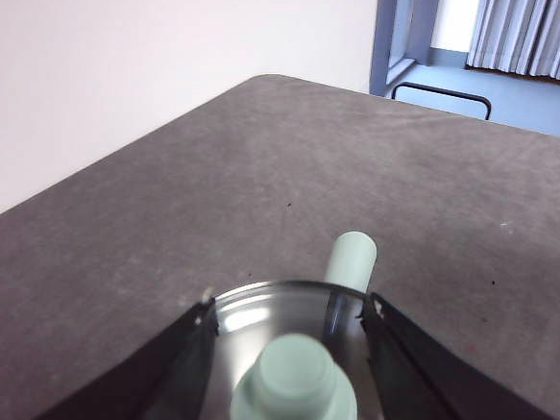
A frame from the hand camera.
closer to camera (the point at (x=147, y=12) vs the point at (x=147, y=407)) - the point at (x=147, y=407)
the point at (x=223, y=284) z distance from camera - 439 mm
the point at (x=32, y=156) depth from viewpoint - 549 mm
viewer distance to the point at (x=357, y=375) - 237 mm
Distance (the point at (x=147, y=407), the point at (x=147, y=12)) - 648 mm
